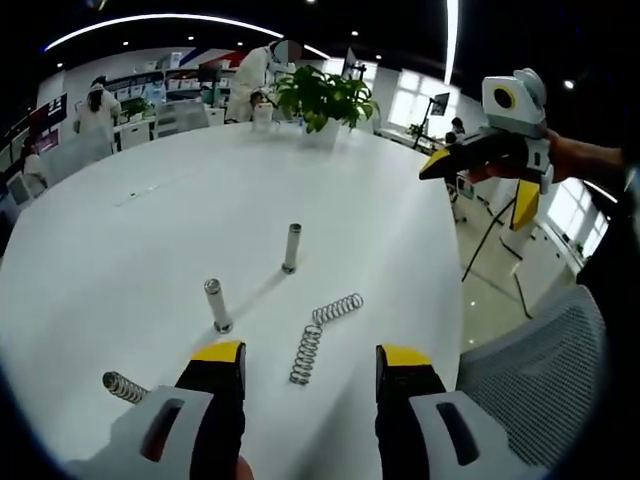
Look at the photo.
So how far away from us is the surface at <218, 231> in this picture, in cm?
about 26.3 centimetres
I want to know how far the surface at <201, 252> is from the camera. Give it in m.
about 0.228 metres
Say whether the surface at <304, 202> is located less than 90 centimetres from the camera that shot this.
yes
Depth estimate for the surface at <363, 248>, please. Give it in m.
about 0.292 metres
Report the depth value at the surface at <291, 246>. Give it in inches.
about 8.3 inches
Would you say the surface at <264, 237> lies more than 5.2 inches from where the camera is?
yes
